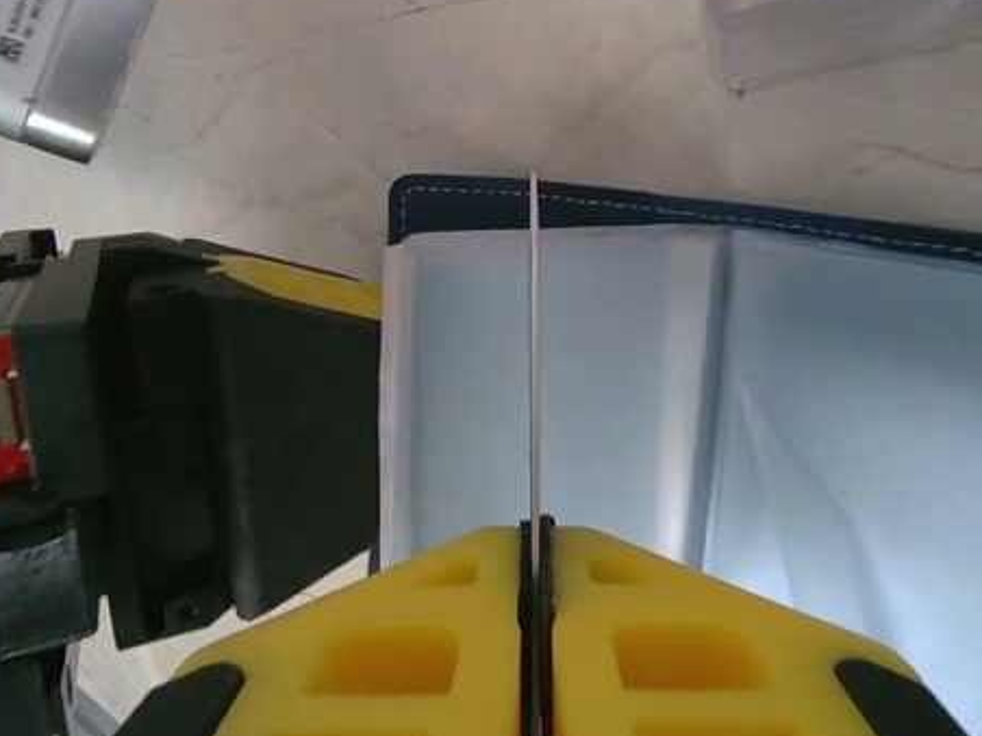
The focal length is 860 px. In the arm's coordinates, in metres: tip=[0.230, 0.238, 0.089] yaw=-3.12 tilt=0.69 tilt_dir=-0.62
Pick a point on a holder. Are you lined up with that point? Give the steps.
Holder: pixel (924, 422)
Going straight down, the gripper lands at: (768, 412)
Error right in the picture ~ 0.027 m
Error up in the picture ~ 0.001 m
Picture right, in the arm's axes = (cos(yaw), sin(yaw)) = (cos(-3.12), sin(-3.12)) = (-1.000, -0.022)
Picture up, in the arm's axes = (-sin(yaw), cos(yaw)) = (0.022, -1.000)
Move = error right * picture right + error up * picture up = 0.027 * (-1.000, -0.022) + 0.001 * (0.022, -1.000) = (-0.027, -0.002) m
Goal = tip + move = (0.230, 0.238) + (-0.027, -0.002) = (0.203, 0.236) m
Length of the move = sqrt((-0.027)**2 + (-0.002)**2) = 0.027 m
Lined up (within 0.02 m)? 0.027 >= 0.02, so no
